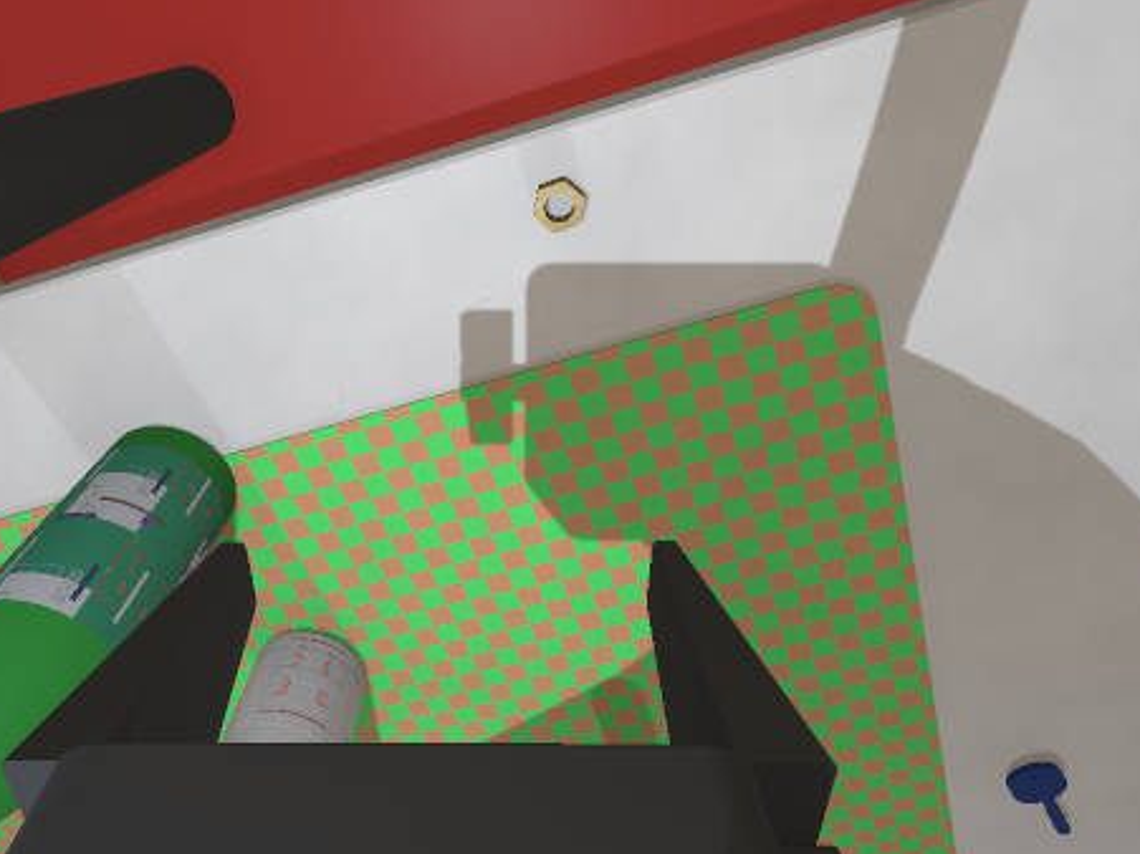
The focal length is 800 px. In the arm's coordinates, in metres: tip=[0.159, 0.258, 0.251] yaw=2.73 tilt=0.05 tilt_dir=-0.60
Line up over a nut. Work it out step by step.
Nut: pixel (567, 218)
Going straight down, the gripper lands at: (502, 253)
Offset right in the picture ≈ 0.023 m
Offset up in the picture ≈ 0.015 m
Picture right, in the arm's axes = (cos(yaw), sin(yaw)) = (cos(2.73), sin(2.73)) = (-0.916, 0.400)
Picture up, in the arm's axes = (-sin(yaw), cos(yaw)) = (-0.400, -0.916)
Move = offset right * picture right + offset up * picture up = 0.023 * (-0.916, 0.400) + 0.015 * (-0.400, -0.916) = (-0.027, -0.005) m
Target = tip + move = (0.159, 0.258) + (-0.027, -0.005) = (0.132, 0.253) m
Length of the move = sqrt((-0.027)^2 + (-0.005)^2) = 0.027 m
Lined up to begin with (within 0.02 m)? 0.027 >= 0.02, so no
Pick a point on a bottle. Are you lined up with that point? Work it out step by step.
Bottle: pixel (18, 670)
Going straight down, the gripper lands at: (502, 253)
Offset right in the picture ≈ -0.129 m
Offset up in the picture ≈ -0.081 m
Picture right, in the arm's axes = (cos(yaw), sin(yaw)) = (cos(2.73), sin(2.73)) = (-0.916, 0.400)
Picture up, in the arm's axes = (-sin(yaw), cos(yaw)) = (-0.400, -0.916)
Move = offset right * picture right + offset up * picture up = -0.129 * (-0.916, 0.400) + (-0.081) * (-0.400, -0.916) = (0.151, 0.023) m
Target = tip + move = (0.159, 0.258) + (0.151, 0.023) = (0.310, 0.281) m
Length of the move = sqrt(0.151^2 + 0.023^2) = 0.153 m
Lined up (within 0.02 m)? 0.153 >= 0.02, so no
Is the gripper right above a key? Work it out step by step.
Key: pixel (1040, 789)
Going straight down, the gripper lands at: (502, 253)
Offset right in the picture ≈ 0.263 m
Offset up in the picture ≈ -0.270 m
Picture right, in the arm's axes = (cos(yaw), sin(yaw)) = (cos(2.73), sin(2.73)) = (-0.916, 0.400)
Picture up, in the arm's axes = (-sin(yaw), cos(yaw)) = (-0.400, -0.916)
Move = offset right * picture right + offset up * picture up = 0.263 * (-0.916, 0.400) + (-0.270) * (-0.400, -0.916) = (-0.133, 0.353) m
Target = tip + move = (0.159, 0.258) + (-0.133, 0.353) = (0.026, 0.611) m
Length of the move = sqrt((-0.133)^2 + 0.353^2) = 0.377 m
Lined up (within 0.02 m)? 0.377 >= 0.02, so no
